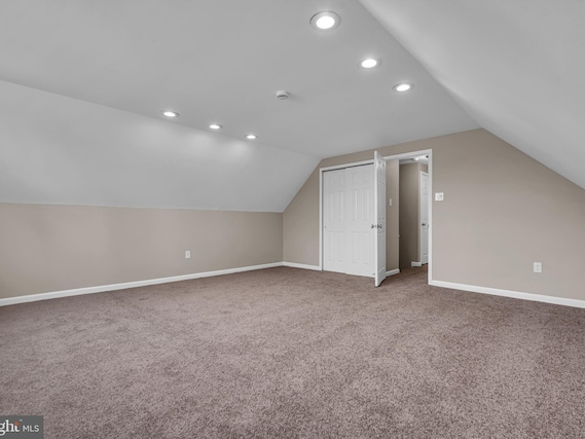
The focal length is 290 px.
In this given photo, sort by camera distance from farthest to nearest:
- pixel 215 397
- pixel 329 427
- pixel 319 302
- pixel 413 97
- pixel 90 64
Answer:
pixel 319 302
pixel 413 97
pixel 90 64
pixel 215 397
pixel 329 427

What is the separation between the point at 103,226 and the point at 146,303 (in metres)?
1.49

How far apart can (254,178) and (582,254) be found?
4.73 m

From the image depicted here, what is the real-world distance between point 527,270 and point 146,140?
16.9 ft

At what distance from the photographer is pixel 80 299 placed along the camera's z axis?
12.6ft

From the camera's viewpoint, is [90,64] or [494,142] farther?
[494,142]

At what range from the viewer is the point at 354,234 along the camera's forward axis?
17.8 ft

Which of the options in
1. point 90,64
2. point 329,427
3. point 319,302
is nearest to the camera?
point 329,427

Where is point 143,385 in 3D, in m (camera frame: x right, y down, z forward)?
(-0.91, 1.01, 1.82)

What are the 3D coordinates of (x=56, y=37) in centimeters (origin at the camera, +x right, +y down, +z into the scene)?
(-161, -124, 204)

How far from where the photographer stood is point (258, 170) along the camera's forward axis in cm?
535

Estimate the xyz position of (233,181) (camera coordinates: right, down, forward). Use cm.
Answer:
(-105, -69, 529)

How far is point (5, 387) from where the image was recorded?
1823mm

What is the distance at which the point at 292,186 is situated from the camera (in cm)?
617

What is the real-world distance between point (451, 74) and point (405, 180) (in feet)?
15.3

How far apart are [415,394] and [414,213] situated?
5325mm

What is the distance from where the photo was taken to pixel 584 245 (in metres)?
3.21

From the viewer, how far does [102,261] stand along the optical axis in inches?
168

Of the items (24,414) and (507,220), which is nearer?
(24,414)

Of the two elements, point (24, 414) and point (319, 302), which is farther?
point (319, 302)

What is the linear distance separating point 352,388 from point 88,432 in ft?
4.45

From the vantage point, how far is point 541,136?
216cm

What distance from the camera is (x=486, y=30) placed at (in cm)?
114
